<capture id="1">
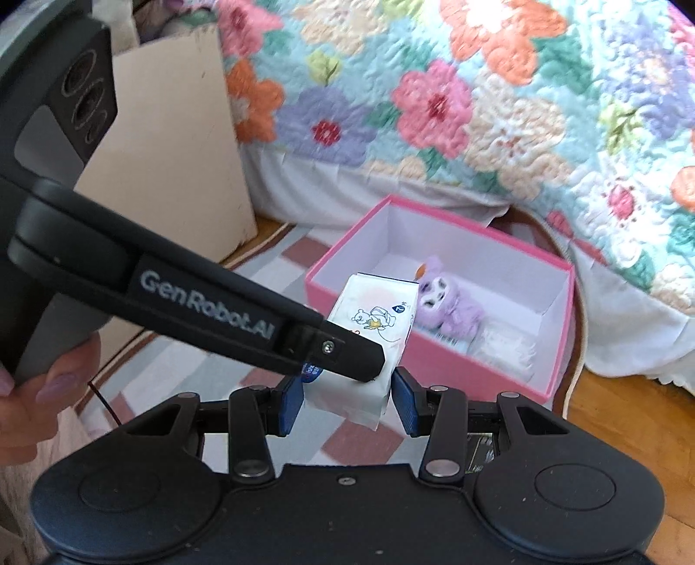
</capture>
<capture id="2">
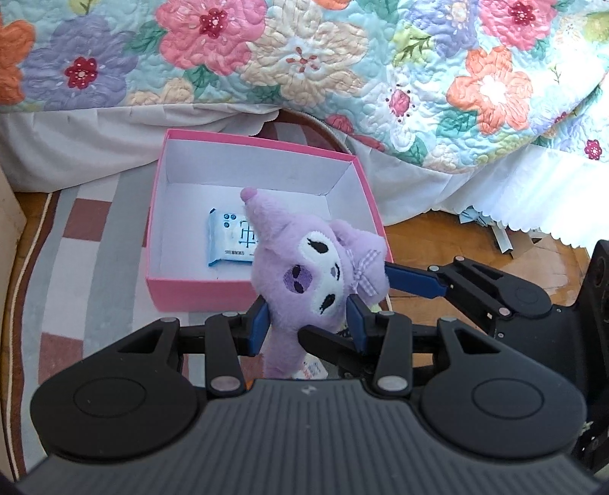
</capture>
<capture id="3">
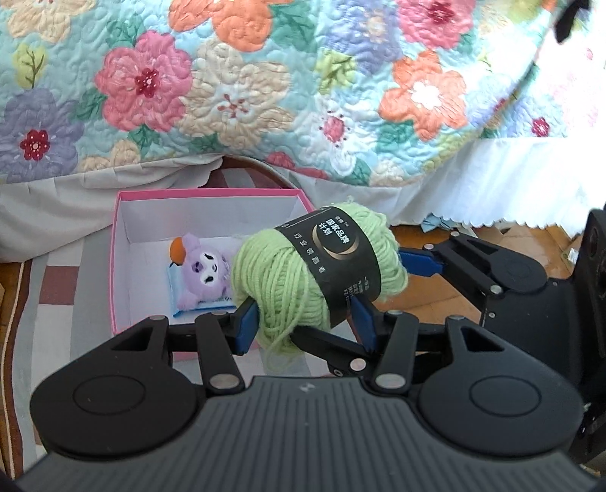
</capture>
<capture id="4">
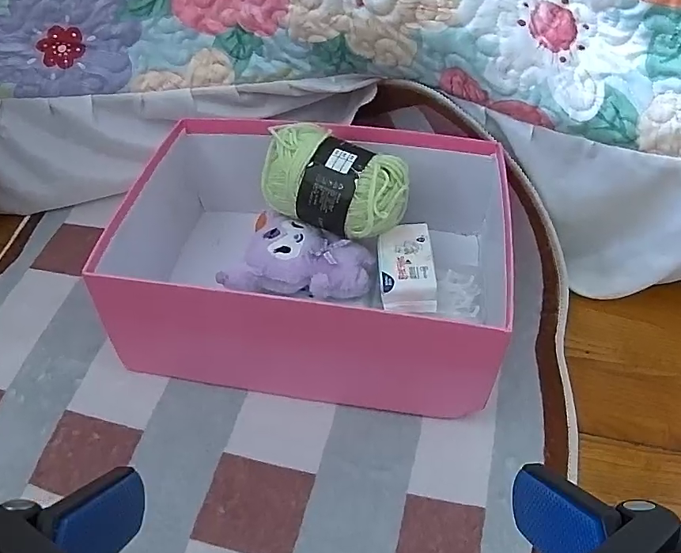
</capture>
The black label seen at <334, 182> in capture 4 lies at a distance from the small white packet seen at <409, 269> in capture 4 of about 8 centimeters.
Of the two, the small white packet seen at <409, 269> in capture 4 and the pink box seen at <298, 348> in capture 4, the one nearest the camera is the pink box.
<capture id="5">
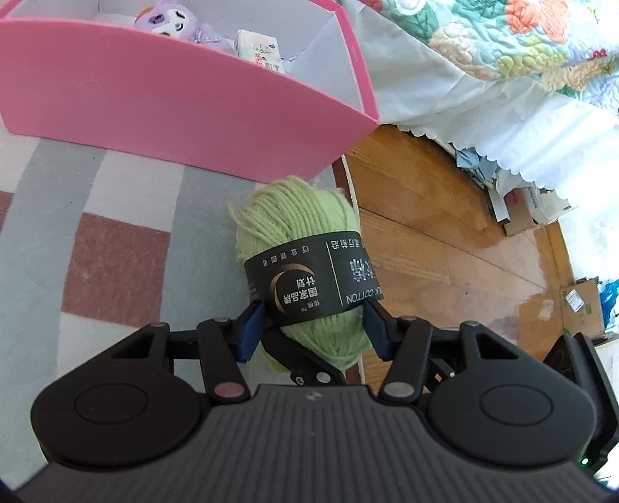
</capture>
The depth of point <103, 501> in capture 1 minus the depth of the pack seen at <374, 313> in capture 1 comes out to -11 centimeters.
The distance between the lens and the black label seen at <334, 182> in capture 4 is 43 centimeters.
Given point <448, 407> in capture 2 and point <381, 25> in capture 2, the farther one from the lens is point <381, 25> in capture 2.
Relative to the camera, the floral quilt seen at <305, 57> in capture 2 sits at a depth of 30 centimeters.
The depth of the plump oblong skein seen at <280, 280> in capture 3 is 13 centimeters.
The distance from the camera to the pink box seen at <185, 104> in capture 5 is 15 centimeters.
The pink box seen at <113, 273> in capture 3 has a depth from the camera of 26 centimeters.
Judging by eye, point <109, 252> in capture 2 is 32 centimeters from the camera.
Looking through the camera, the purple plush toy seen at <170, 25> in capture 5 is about 17 centimeters away.
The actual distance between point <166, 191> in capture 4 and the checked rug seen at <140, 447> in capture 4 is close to 21 centimeters.
